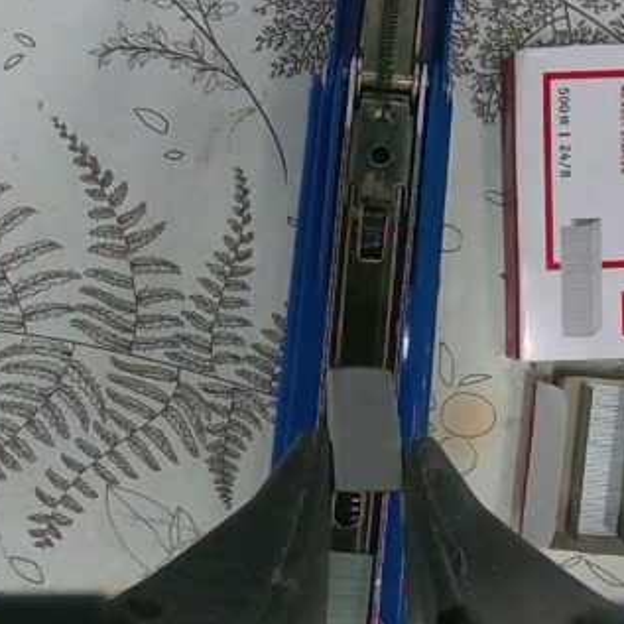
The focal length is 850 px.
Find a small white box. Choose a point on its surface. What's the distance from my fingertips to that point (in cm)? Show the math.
Where the fingertips would meet: pixel (369, 457), depth: about 14.9 cm
Small white box: pixel (595, 97), depth: about 18.4 cm
Forward = object depth - fingertip depth = 18.4 - 14.9 = 3.5 cm
Right of the fingertips: about 4.9 cm
Down from the fingertips: about -7.3 cm
Straight-line distance = sqrt(forward^2 + right^2 + down^2) = sqrt(3.5^2 + 4.9^2 + (-7.3)^2) = 9.5 cm
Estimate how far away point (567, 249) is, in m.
0.187
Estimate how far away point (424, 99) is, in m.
0.166
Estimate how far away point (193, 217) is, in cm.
19.6
